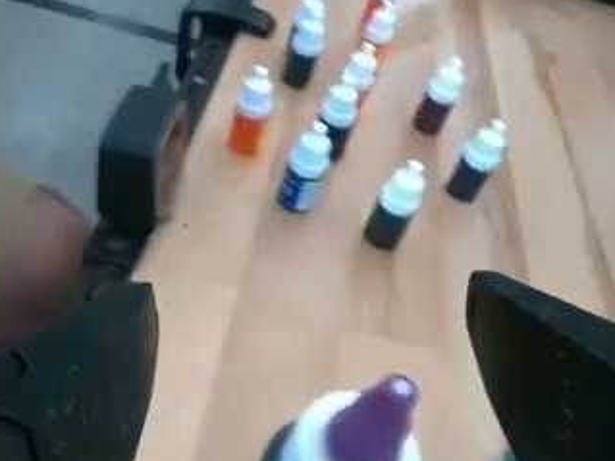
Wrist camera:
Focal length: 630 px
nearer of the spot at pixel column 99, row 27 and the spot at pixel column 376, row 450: the spot at pixel column 376, row 450
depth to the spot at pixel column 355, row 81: 35 cm
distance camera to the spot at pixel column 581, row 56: 52 cm
